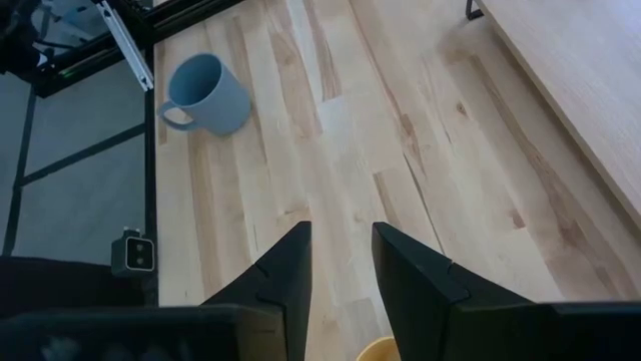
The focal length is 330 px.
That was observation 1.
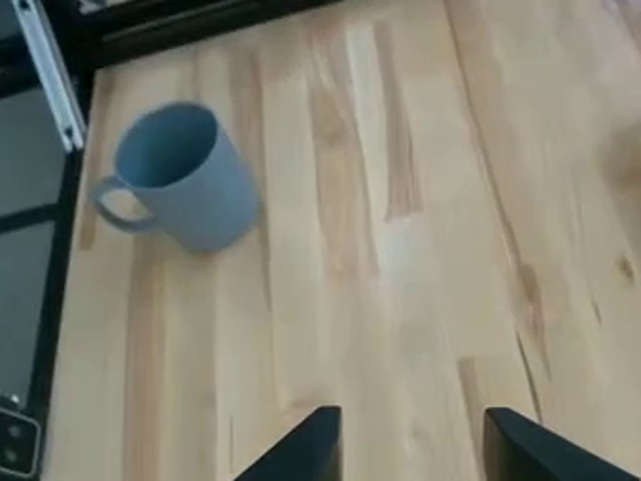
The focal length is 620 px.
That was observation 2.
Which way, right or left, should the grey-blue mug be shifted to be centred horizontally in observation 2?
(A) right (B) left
A
